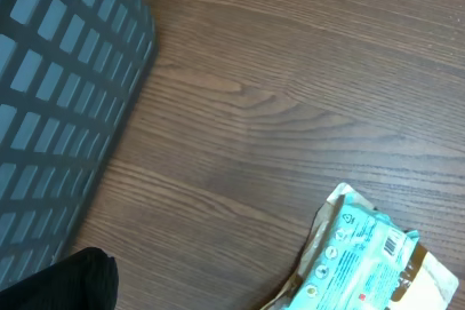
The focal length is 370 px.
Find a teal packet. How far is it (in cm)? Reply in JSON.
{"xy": [337, 305], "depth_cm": 32.9}
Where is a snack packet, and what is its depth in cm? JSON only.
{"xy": [370, 287], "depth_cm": 33.2}
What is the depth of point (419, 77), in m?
0.409
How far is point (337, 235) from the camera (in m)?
0.350
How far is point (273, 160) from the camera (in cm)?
40.2
